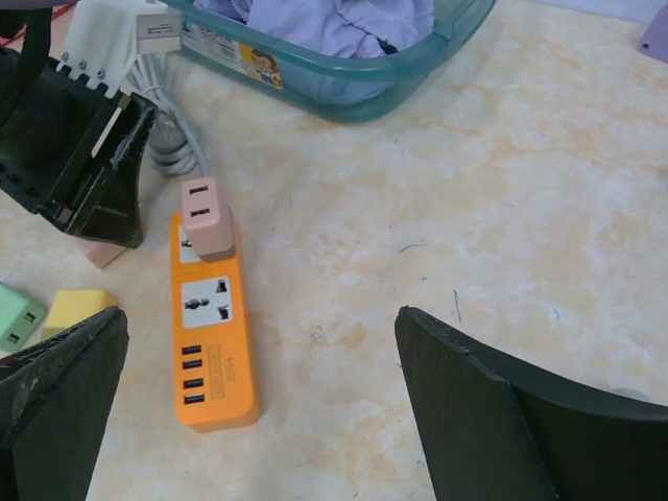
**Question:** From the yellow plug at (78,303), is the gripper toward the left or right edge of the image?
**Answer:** right

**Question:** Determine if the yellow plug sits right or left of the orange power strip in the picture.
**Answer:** left

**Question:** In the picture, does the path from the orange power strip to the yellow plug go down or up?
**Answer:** up

